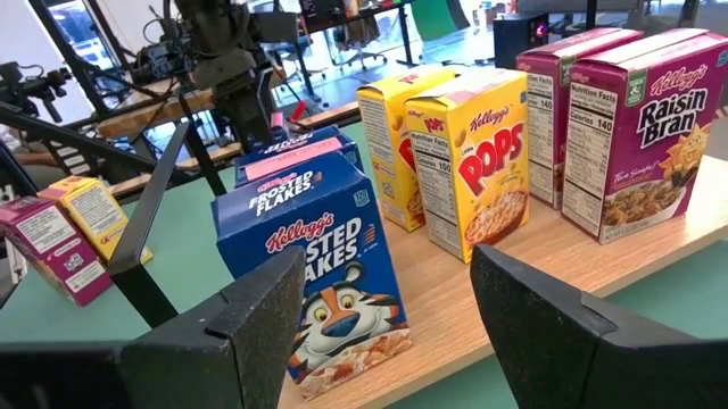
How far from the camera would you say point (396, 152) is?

roughly 27.7 cm

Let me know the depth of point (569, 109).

roughly 24.1 cm

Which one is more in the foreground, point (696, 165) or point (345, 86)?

point (696, 165)

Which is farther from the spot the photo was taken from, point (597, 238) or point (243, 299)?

point (597, 238)

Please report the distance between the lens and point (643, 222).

roughly 25.0 cm

